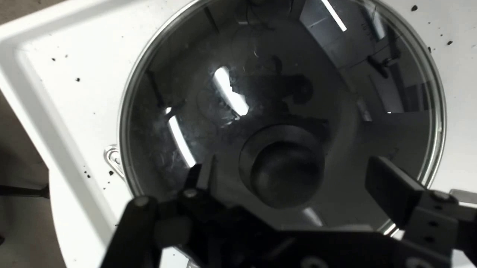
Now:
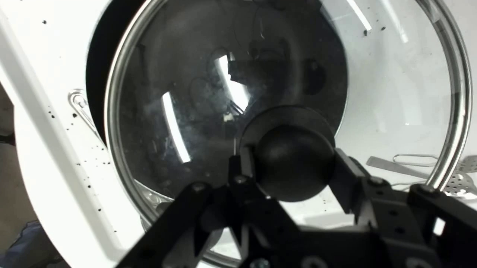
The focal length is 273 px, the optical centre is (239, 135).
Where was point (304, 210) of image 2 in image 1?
hidden
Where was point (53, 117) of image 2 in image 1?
[88, 176]
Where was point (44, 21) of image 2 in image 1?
[78, 79]
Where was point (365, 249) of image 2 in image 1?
on the gripper
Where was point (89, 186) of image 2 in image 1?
hidden
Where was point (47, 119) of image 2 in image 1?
[83, 180]
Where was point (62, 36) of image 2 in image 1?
[96, 92]
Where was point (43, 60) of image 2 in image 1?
[77, 119]
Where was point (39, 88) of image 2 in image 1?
[73, 147]
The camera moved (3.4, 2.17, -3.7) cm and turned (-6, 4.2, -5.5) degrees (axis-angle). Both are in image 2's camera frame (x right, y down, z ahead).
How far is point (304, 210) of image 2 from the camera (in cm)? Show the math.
Match in image 1: hidden, so can't triangulate
Depth ≈ 45.8 cm
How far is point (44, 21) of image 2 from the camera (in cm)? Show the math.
Match in image 1: (78, 79)
Lens distortion: small
Corrected for the turn = (78, 79) rotated by (6, -4.2, 5.5) degrees = (52, 27)
Parallax in x = 52 − 44 = 8 px, too small to triangulate
Depth ≈ 32.3 cm
